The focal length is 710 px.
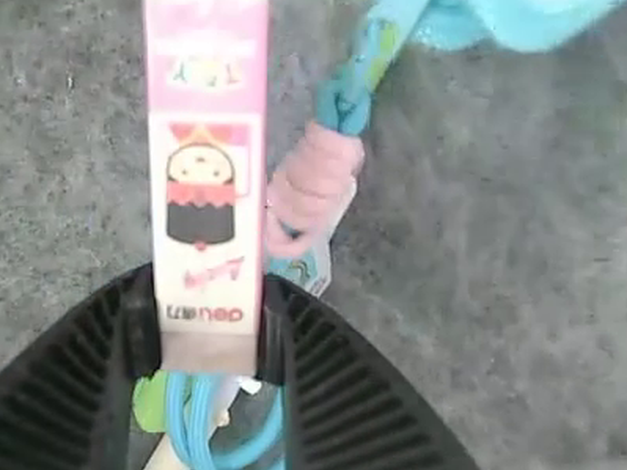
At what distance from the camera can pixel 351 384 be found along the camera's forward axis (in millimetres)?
104

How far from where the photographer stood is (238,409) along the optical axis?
0.221m

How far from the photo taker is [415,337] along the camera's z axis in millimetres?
225

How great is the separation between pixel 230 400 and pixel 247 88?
136mm

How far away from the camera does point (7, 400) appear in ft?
0.302

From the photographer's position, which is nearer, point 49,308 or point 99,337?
point 99,337

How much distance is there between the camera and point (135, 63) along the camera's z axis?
0.187 meters

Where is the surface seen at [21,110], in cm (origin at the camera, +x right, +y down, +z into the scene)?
(-7.9, -3.3, 18.5)

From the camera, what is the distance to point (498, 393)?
23.5 centimetres

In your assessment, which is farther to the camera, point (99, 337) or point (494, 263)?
point (494, 263)

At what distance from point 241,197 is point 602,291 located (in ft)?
0.542

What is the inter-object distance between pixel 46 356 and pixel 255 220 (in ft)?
0.119

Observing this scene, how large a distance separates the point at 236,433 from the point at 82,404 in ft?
0.437

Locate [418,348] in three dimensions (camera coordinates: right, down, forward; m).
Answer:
(0.032, 0.035, 0.226)

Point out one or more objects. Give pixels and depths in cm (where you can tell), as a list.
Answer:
- blue cord (374,55)
- pink eraser (206,143): 10.1 cm

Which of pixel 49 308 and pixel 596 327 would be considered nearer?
pixel 49 308

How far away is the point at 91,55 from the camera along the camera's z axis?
0.606 ft

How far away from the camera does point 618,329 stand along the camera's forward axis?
23.8 cm
